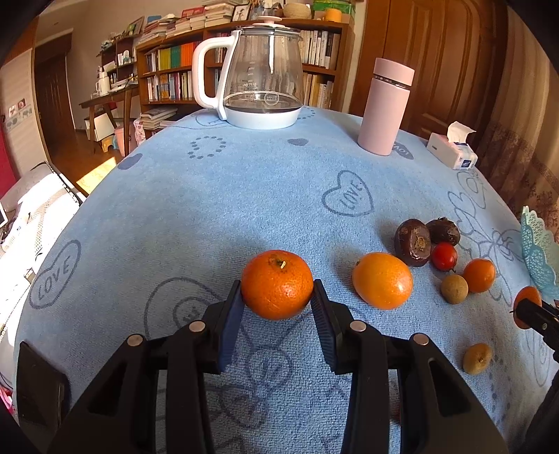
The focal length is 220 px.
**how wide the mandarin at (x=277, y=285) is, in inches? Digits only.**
1.4

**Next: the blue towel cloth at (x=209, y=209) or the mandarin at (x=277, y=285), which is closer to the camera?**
mandarin

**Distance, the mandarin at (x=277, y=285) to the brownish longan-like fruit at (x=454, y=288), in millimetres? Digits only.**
150

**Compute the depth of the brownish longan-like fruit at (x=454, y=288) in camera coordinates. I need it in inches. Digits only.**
5.0

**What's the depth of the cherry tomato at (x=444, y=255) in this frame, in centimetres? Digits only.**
15.2

